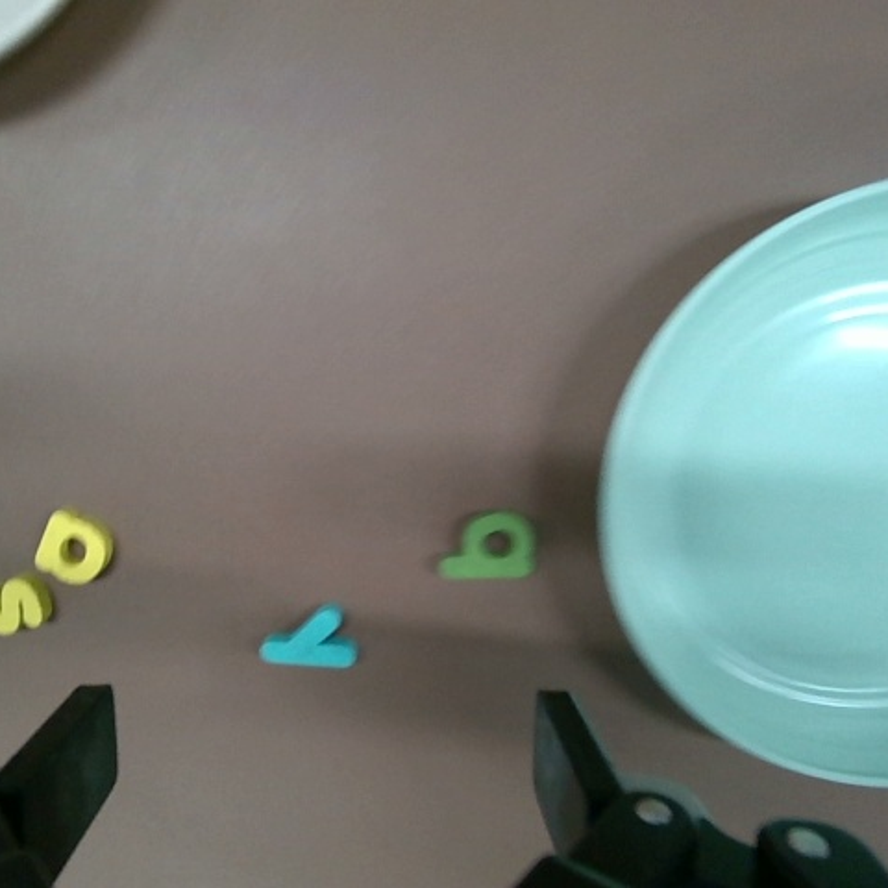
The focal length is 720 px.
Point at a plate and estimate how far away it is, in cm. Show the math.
Position in the image: (783, 485)
Edge pixels: (783, 222), (783, 764)
Span in pixels = 764 - 222 = 542 px
Actual span: about 18.0 cm
Depth = focal length * actual span / span in pixels = 720 * 18.0 / 542 = 23.9 cm
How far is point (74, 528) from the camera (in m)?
0.267
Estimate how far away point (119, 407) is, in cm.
26.6
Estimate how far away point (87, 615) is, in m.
0.280
